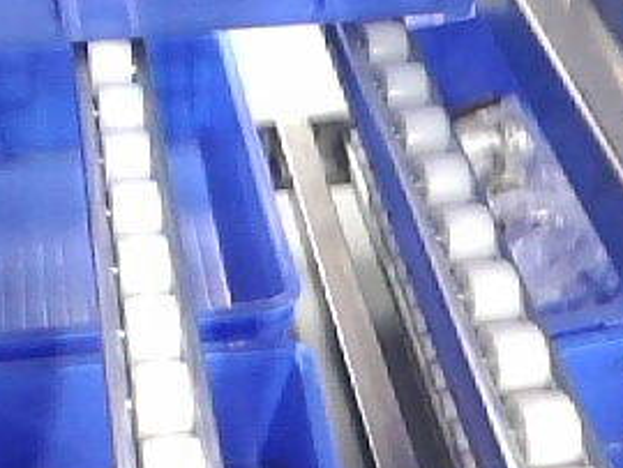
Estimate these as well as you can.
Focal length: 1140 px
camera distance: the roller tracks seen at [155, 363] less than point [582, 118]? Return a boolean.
true
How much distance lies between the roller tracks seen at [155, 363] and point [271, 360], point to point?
50.5 centimetres
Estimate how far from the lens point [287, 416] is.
98.9 centimetres
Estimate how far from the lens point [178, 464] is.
43.1 centimetres
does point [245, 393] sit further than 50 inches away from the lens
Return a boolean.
false
